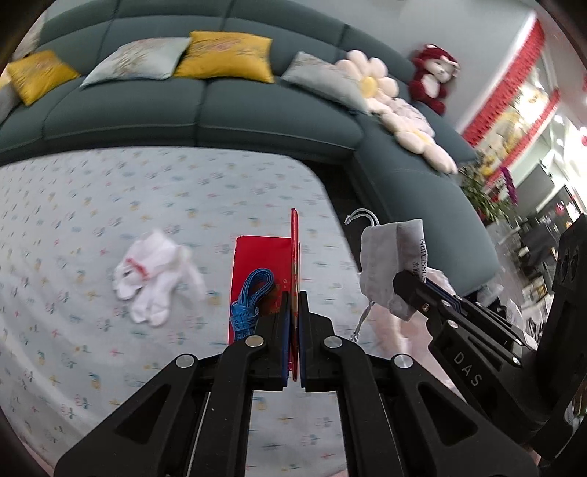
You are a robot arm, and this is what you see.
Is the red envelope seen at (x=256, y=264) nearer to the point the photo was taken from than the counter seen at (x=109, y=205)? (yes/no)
yes

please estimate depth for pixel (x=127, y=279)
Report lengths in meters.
Maybe 0.212 m.

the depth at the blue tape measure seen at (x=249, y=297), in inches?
That's 5.2 in.

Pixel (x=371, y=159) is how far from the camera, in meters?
Looks like 0.867 m.

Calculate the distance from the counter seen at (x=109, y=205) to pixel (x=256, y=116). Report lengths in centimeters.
I get 62.4 cm.

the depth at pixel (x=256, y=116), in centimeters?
About 72.7 cm.

